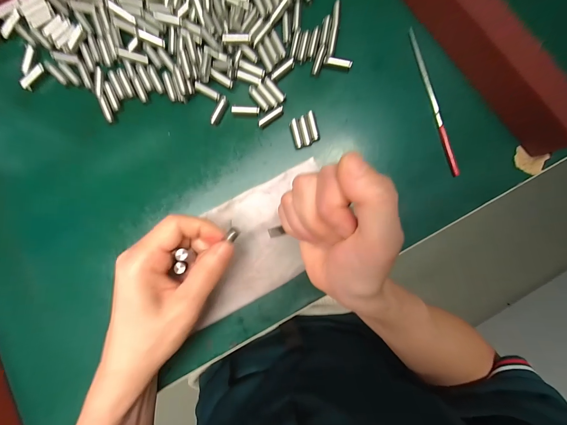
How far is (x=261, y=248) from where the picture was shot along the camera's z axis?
21.9cm

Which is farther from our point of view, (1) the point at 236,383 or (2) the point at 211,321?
(1) the point at 236,383

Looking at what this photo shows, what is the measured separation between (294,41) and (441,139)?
157 millimetres

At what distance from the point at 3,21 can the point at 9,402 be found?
1.105ft

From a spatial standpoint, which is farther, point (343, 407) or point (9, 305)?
point (9, 305)

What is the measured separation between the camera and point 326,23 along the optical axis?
22.1 centimetres

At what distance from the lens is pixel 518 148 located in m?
0.225

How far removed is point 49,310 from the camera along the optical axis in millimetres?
262

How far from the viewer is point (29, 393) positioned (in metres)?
0.228

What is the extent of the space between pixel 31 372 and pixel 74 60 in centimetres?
29.0

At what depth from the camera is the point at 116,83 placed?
22.3 centimetres

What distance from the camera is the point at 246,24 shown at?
0.219 meters

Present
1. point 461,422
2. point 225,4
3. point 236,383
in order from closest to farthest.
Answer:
point 461,422, point 225,4, point 236,383

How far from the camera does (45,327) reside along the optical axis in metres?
0.255

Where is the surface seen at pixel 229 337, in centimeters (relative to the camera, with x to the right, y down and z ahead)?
(-4.8, 11.0, 22.0)

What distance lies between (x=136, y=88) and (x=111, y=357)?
0.212 m

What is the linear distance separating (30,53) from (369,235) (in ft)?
1.069

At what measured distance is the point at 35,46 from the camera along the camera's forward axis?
0.223 metres

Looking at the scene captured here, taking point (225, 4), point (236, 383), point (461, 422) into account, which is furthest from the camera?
point (236, 383)

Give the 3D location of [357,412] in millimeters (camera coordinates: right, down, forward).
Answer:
(54, 147, 183)

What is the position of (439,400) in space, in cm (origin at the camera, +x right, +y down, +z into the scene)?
(12.2, 14.7, 19.5)

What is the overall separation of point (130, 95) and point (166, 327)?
0.655 feet
